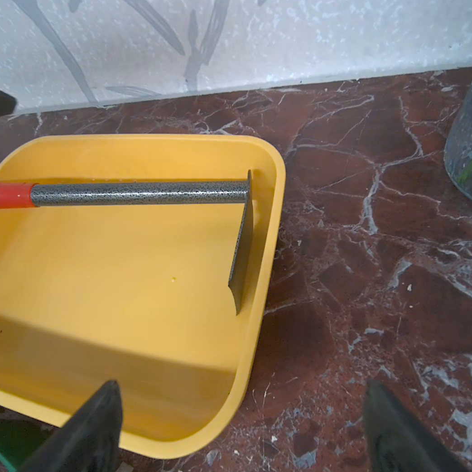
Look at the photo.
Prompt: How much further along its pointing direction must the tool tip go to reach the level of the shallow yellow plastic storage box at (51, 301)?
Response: 20.0 cm

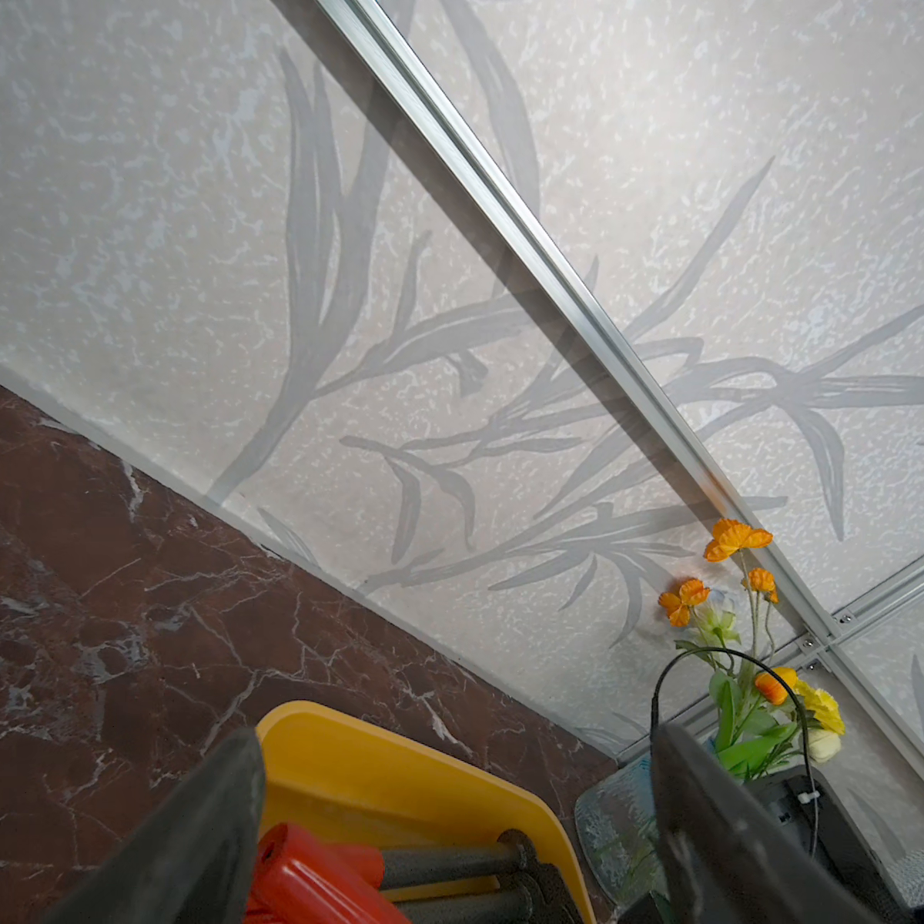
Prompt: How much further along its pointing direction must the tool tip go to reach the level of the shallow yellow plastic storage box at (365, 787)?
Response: 19.6 cm

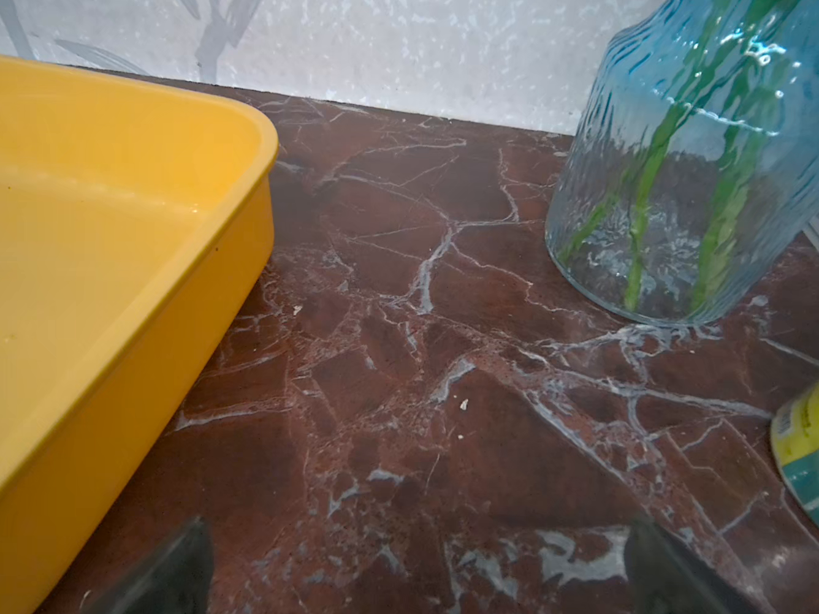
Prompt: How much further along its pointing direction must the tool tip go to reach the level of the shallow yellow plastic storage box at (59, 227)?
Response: 17.8 cm

